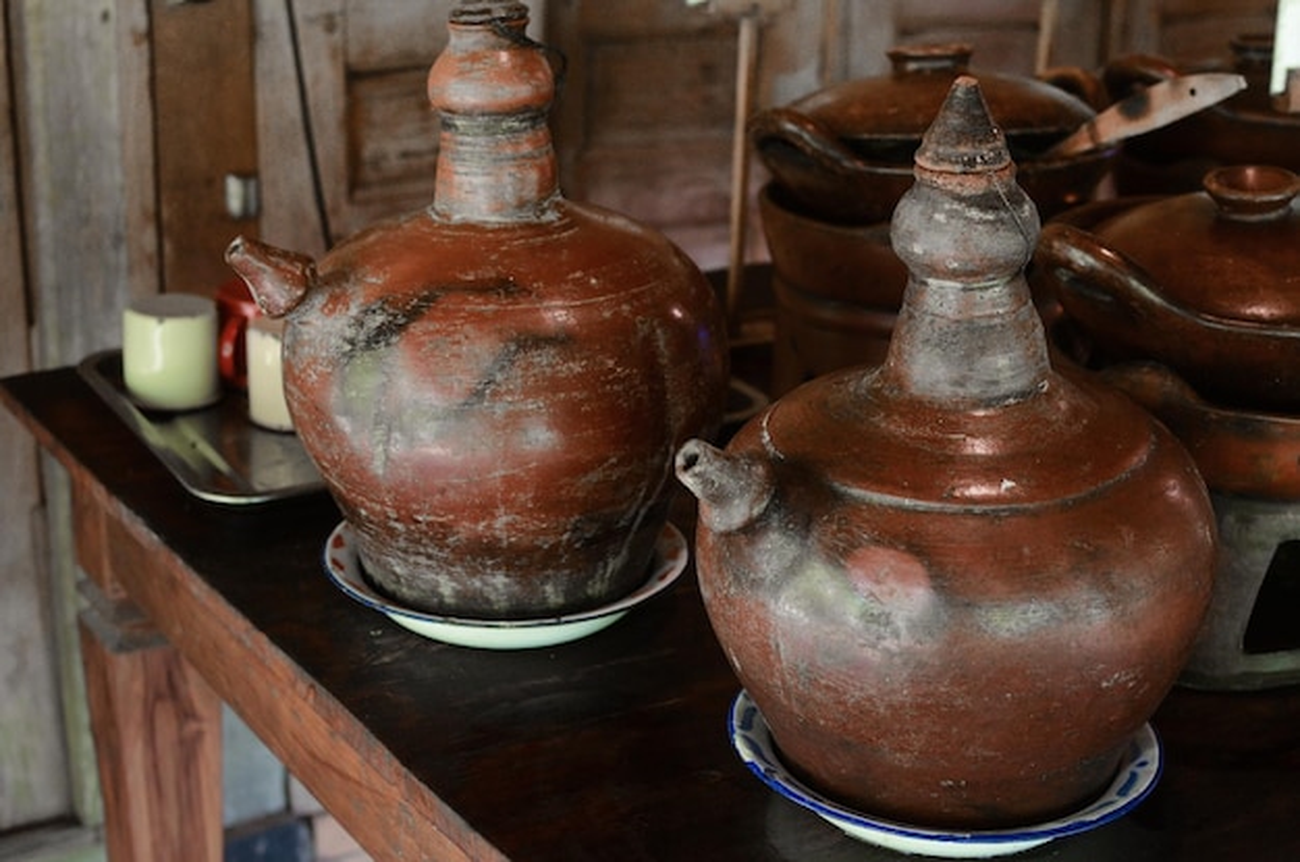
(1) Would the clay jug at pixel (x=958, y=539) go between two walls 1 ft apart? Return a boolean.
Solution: True
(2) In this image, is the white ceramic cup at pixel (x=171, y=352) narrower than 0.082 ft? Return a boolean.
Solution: False
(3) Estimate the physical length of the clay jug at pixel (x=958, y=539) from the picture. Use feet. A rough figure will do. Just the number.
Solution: 1
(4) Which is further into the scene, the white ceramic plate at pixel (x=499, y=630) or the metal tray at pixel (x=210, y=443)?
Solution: metal tray
